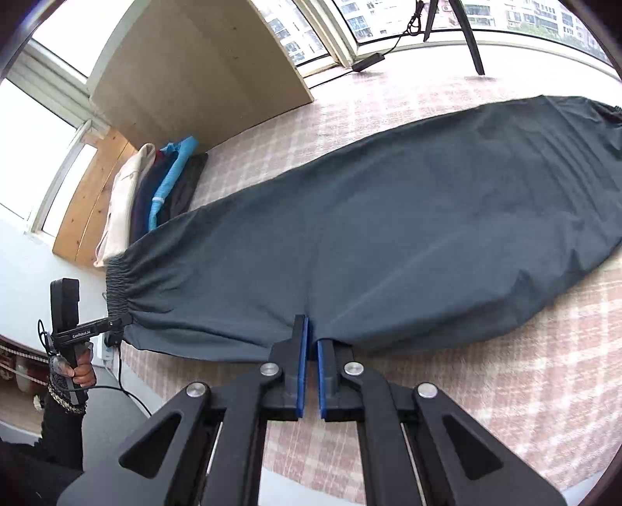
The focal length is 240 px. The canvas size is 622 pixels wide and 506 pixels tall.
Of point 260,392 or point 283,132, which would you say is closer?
point 260,392

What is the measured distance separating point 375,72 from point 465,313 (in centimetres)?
41.9

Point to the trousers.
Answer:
(388,234)

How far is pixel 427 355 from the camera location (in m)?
0.16

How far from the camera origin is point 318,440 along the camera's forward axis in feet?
0.56

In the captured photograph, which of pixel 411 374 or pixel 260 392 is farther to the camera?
pixel 411 374

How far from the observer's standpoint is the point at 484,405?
12.0cm

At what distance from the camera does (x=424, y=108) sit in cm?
24.3

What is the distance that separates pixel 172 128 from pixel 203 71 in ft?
0.63

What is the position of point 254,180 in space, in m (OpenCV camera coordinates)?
(-0.089, -0.126, 0.358)

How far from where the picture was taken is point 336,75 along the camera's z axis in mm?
369

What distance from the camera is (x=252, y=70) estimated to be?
1.012 feet

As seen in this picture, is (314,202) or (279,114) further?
(279,114)

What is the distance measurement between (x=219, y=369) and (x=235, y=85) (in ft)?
1.52

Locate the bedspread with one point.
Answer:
[505, 389]

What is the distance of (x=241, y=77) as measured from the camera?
324 mm

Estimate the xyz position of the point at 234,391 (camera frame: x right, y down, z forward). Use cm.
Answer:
(-2.5, 4.4, 6.8)

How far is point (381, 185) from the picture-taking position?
0.20m

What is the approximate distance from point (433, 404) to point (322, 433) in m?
0.16
